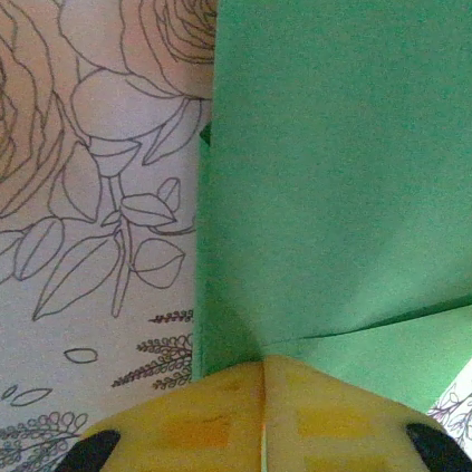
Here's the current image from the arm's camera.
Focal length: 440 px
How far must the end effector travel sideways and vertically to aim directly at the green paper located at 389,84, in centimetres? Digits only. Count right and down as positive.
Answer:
[2.5, -5.8]
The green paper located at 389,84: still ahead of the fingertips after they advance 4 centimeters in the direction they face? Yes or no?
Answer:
no
